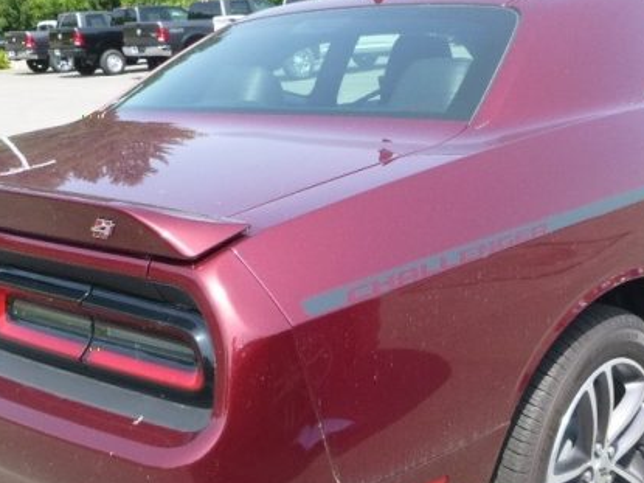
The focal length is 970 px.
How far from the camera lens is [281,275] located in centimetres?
175

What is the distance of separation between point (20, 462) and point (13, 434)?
59 millimetres

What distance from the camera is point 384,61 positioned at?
9.53ft

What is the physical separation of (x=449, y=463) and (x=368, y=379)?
316mm

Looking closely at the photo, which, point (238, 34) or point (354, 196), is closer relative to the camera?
point (354, 196)

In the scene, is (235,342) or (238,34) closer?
(235,342)

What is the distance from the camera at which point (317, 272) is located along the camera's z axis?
5.87 feet

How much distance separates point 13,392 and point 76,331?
195 mm

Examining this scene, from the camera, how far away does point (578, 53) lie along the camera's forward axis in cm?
268

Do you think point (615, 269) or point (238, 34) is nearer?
point (615, 269)

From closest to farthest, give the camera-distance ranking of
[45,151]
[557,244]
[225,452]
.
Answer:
1. [225,452]
2. [557,244]
3. [45,151]

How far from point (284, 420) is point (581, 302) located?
888 mm

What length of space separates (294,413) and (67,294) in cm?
56

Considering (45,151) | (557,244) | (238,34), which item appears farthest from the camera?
(238,34)

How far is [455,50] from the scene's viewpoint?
2716 millimetres

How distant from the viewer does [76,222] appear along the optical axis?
6.26ft

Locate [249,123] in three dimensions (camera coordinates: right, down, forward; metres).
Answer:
(-0.21, -0.34, 2.81)

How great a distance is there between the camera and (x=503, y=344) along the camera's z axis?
2.07 metres

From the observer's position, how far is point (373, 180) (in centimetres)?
204

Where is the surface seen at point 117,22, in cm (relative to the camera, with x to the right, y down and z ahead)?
(-581, -623, 2851)

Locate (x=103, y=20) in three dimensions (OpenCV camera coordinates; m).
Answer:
(-6.27, -6.34, 28.81)

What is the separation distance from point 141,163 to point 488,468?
111 cm

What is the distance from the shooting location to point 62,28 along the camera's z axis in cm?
2747
